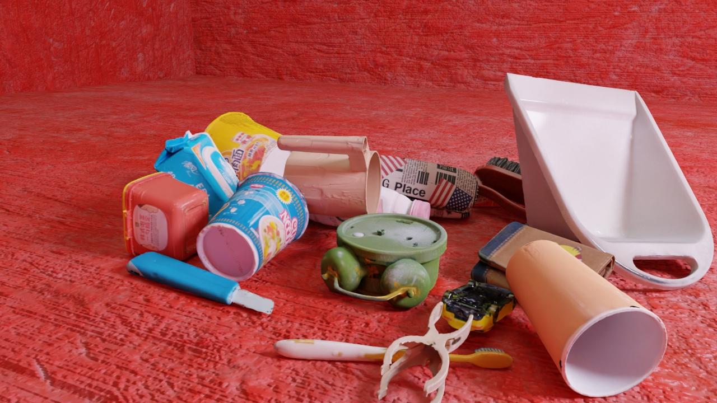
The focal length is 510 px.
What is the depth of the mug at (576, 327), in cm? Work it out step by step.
Edges: (508, 263), (655, 369)
Real size across the line of sight ~ 14.7 cm
Size in pixels = sqrt((655 - 508)**2 + (369 - 263)**2) = 181 px
Depth = focal length * real size / size in pixels = 510 * 14.7 / 181 = 41.4 cm
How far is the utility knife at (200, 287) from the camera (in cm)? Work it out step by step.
Edges: (131, 259), (273, 306)
Real size across the line of sight ~ 15.2 cm
Size in pixels = sqrt((273 - 131)**2 + (306 - 259)**2) = 150 px
Depth = focal length * real size / size in pixels = 510 * 15.2 / 150 = 51.7 cm
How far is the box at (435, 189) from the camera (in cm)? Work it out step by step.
Edges: (382, 180), (477, 198)
Real size across the line of sight ~ 13.8 cm
Size in pixels = sqrt((477 - 382)**2 + (198 - 180)**2) = 97 px
Depth = focal length * real size / size in pixels = 510 * 13.8 / 97 = 72.6 cm
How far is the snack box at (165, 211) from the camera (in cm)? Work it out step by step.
Edges: (165, 172), (165, 255)
Real size across the line of sight ~ 9.6 cm
Size in pixels = 255 - 172 = 83 px
Depth = focal length * real size / size in pixels = 510 * 9.6 / 83 = 59.0 cm
